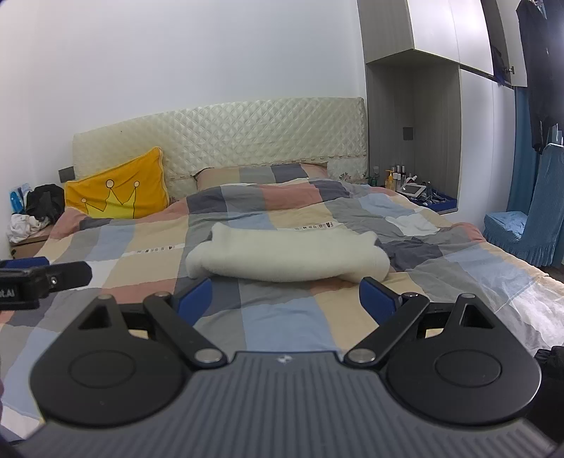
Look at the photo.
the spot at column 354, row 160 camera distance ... 59.3 in
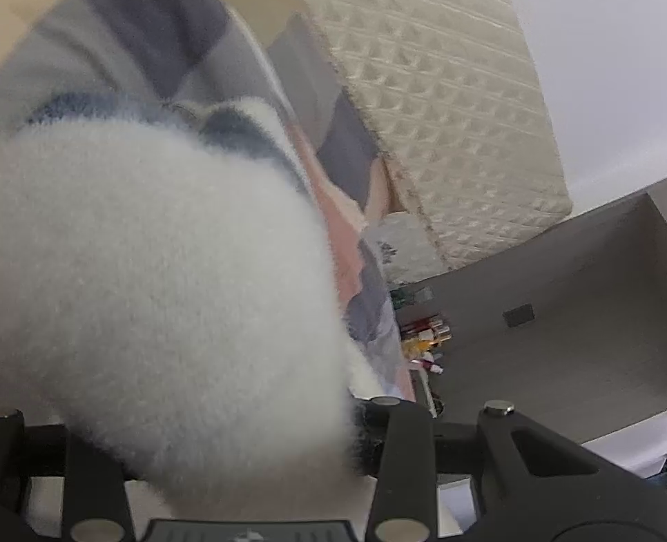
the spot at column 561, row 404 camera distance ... 53.9 in
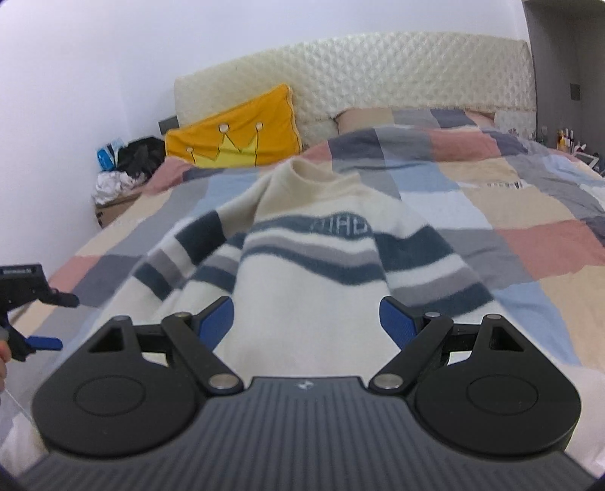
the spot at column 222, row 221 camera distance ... 19.8 in
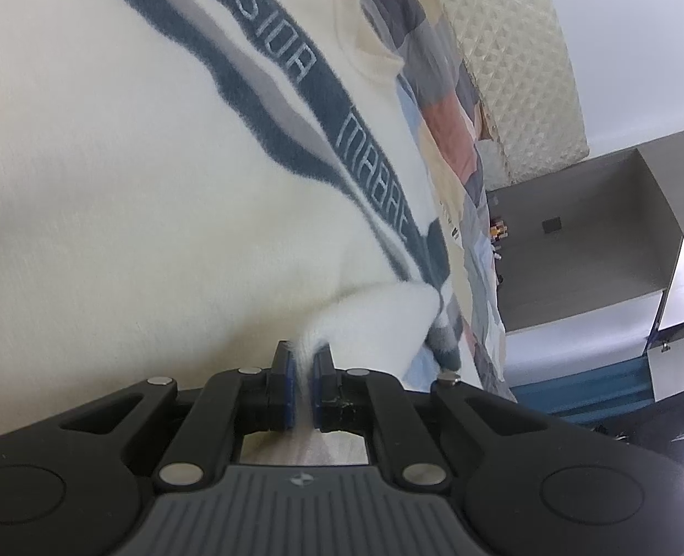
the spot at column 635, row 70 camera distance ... 43.8 in
